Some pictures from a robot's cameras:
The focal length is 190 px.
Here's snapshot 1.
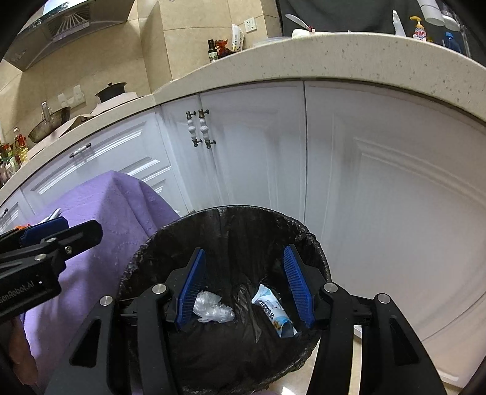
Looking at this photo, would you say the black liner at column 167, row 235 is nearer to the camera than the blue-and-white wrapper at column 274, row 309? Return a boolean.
False
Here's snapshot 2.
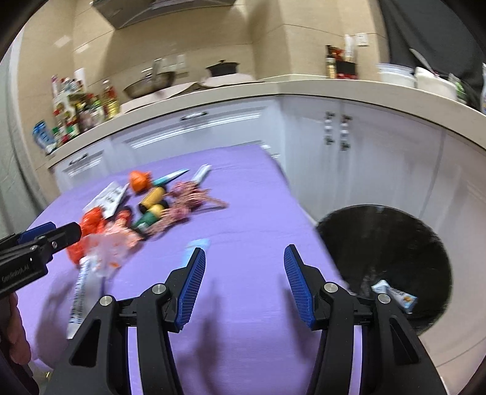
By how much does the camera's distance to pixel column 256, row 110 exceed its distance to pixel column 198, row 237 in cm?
61.7 cm
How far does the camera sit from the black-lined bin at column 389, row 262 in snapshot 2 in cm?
30.7 cm
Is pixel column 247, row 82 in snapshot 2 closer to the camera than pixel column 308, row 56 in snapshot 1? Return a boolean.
False
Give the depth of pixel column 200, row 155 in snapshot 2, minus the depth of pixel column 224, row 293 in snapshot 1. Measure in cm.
13.3 cm
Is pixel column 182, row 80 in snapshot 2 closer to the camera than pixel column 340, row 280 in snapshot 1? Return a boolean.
False
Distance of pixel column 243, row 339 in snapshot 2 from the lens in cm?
10.9 cm
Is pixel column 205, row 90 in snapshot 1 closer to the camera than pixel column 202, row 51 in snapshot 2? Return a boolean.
True
